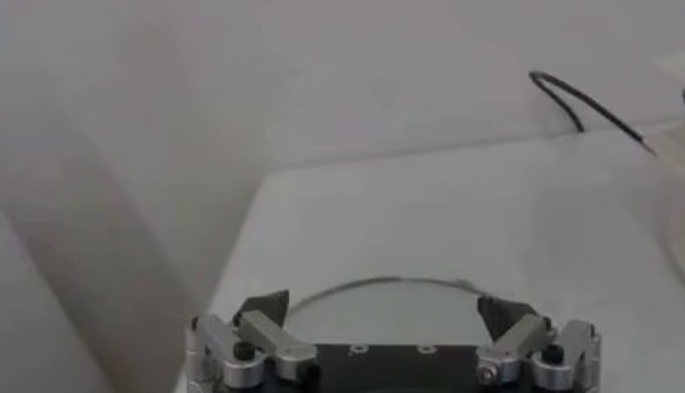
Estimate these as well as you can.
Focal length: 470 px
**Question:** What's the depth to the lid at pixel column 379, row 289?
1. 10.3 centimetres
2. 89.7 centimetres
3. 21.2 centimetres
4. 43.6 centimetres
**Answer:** 4

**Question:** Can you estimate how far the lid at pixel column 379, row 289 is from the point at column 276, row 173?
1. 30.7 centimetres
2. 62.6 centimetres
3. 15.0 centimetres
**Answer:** 1

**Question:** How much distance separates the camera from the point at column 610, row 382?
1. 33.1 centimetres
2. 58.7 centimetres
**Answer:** 1

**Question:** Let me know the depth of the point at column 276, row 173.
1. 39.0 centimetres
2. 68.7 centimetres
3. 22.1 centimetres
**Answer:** 2

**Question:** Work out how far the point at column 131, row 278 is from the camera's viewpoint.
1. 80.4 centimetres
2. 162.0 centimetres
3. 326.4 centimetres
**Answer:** 1

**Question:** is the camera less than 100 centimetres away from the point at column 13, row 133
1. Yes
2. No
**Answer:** 1

